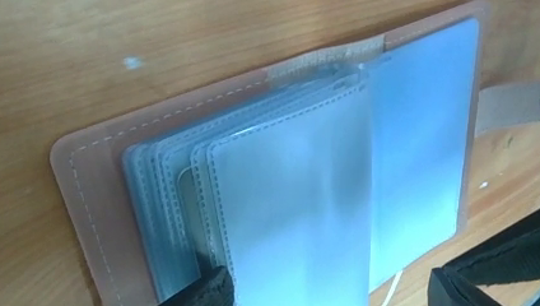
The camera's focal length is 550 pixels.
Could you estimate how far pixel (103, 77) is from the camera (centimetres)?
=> roughly 12.6 cm
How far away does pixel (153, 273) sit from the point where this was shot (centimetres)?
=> roughly 14.8 cm
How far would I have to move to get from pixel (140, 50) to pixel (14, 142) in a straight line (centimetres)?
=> roughly 3.3 cm
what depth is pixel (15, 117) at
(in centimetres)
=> roughly 11.7 cm
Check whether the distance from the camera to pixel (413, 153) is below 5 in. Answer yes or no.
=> no
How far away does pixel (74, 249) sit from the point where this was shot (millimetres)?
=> roughly 135 mm
